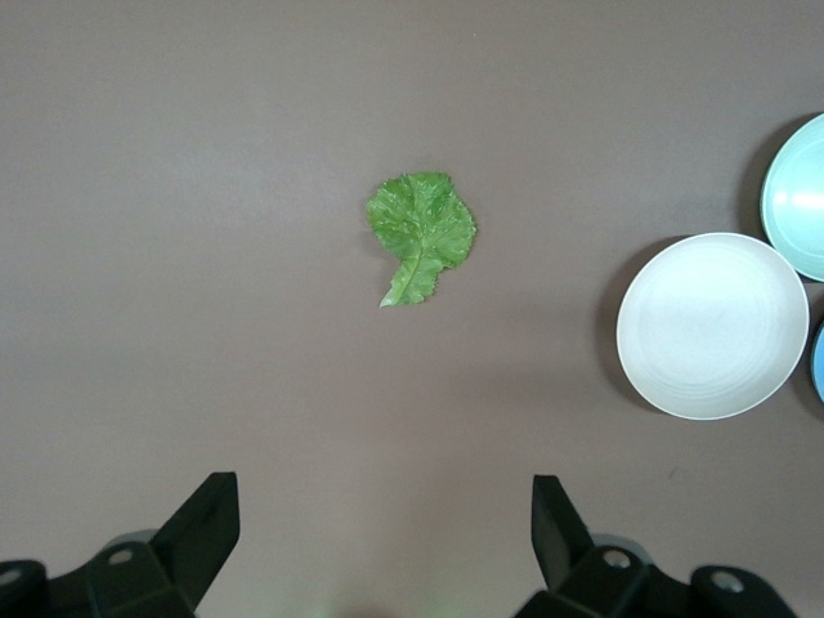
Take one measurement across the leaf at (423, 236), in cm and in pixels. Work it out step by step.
Actual span ≈ 14.1 cm
Opposite edges: (414, 174), (432, 293)
Apparent span = √((432 − 414)² + (293 − 174)²) = 120 px
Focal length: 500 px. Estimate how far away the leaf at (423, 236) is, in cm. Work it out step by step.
Distance = focal length × actual span ÷ apparent span = 500 × 14.1 ÷ 120 = 58.8 cm
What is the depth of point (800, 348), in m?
0.578
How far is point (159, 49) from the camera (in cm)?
57.2
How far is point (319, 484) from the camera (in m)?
0.654
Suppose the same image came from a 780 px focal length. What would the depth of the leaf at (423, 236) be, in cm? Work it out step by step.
Distance = focal length × actual span ÷ apparent span = 780 × 14.1 ÷ 120 = 91.7 cm
